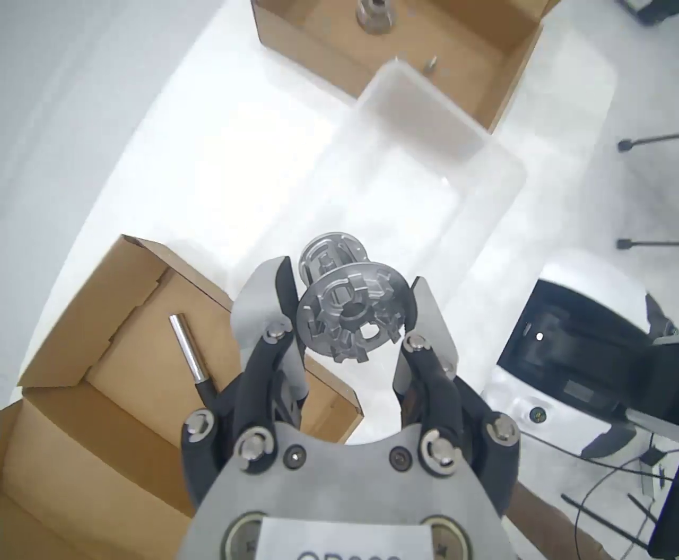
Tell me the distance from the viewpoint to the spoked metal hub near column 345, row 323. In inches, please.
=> 4.9 inches
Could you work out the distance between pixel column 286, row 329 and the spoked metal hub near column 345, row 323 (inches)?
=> 1.4 inches
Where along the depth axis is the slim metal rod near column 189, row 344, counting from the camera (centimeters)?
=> 31.9 centimeters
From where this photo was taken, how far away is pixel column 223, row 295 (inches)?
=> 12.2 inches
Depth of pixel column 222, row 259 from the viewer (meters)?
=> 0.327 meters
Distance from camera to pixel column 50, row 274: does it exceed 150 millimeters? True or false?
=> true
